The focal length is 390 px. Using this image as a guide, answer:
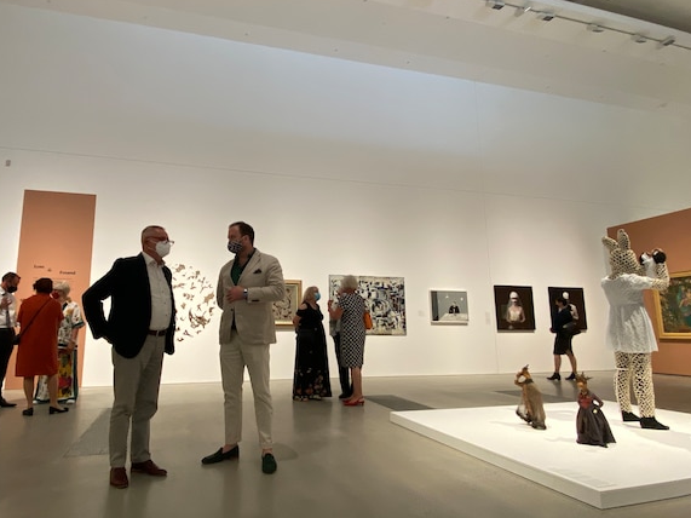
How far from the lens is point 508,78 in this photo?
10.2 m

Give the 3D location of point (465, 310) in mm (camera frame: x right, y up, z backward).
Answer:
(2410, -1110, -8654)

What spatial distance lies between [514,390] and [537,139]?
6.79 m

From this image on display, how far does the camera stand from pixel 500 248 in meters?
9.37

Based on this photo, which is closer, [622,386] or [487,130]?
[622,386]

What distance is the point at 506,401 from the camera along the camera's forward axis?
5319 millimetres

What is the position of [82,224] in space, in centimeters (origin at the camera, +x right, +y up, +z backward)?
(-449, 58, -611)

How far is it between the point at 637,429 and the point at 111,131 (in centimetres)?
828

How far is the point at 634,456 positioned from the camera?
2.80 meters

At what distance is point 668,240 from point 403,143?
590 cm

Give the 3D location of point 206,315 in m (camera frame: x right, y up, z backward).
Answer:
(-2.51, -1.01, -6.63)

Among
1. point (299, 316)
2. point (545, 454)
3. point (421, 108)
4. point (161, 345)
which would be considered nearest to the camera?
point (161, 345)

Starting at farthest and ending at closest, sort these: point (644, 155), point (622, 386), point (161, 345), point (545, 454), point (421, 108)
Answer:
point (644, 155) > point (421, 108) > point (622, 386) > point (545, 454) > point (161, 345)

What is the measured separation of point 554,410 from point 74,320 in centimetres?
564

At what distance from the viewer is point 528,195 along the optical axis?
394 inches

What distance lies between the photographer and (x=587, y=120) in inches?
444

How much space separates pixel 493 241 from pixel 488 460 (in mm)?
7100

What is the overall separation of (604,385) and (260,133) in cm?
754

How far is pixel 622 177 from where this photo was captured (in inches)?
440

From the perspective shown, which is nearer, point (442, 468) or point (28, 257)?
point (442, 468)

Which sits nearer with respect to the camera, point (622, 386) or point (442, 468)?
point (442, 468)

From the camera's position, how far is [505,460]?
269 centimetres

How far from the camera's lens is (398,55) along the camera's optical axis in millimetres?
9036
